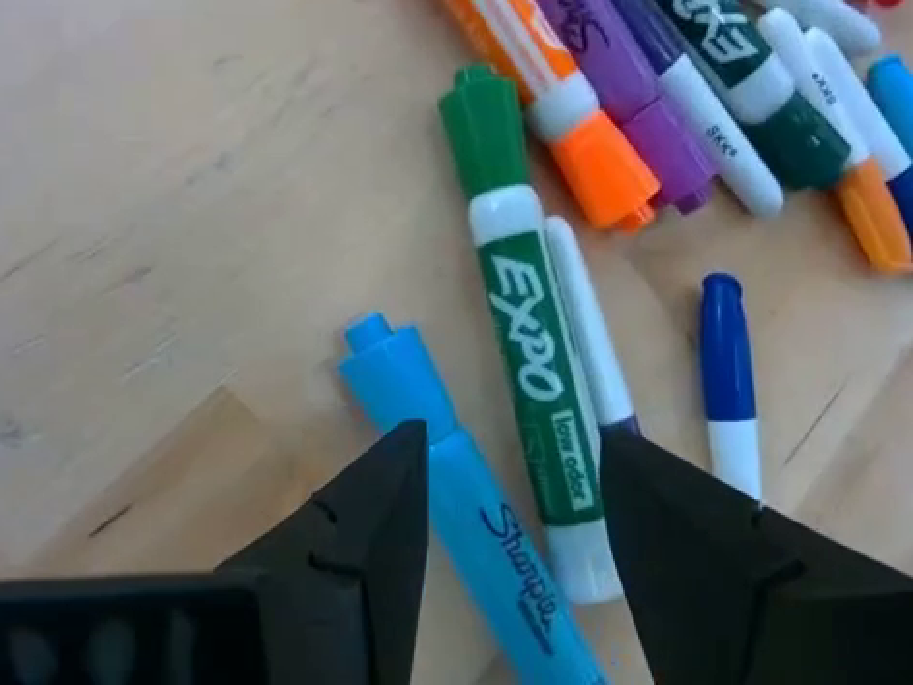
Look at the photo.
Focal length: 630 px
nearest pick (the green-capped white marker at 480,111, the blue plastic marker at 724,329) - the green-capped white marker
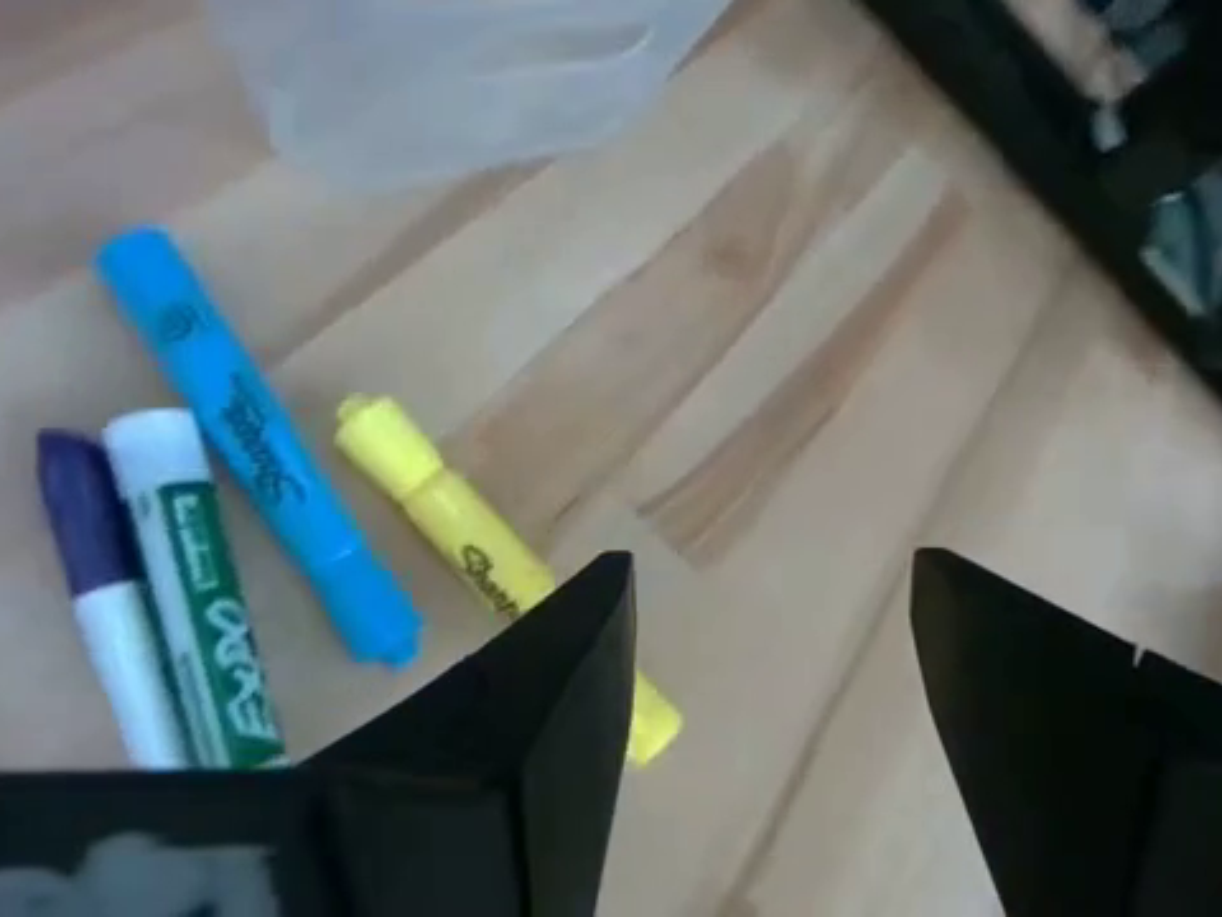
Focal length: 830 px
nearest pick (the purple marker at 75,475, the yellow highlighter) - the purple marker
